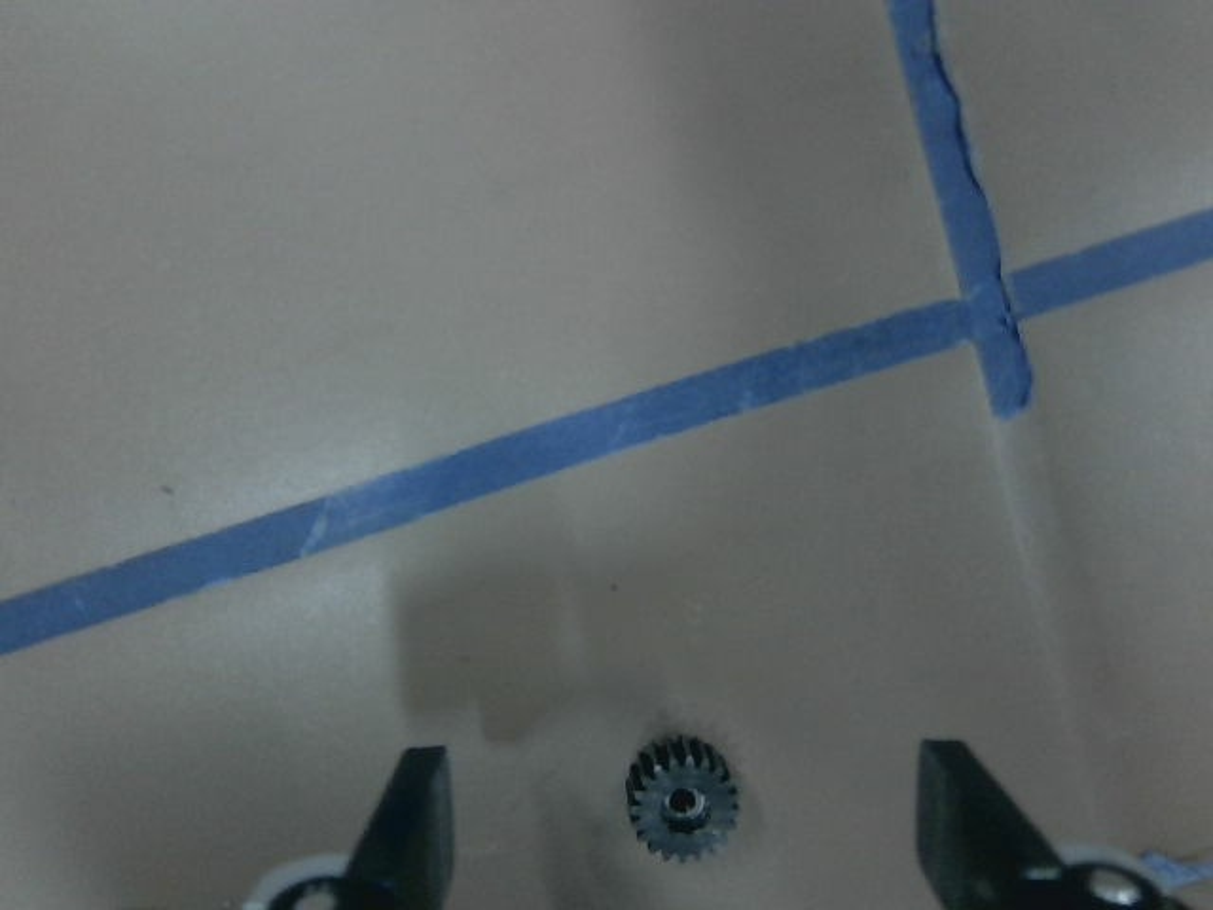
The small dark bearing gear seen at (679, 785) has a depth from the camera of 0.176 m.
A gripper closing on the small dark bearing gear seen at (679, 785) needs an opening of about 0.022 m.
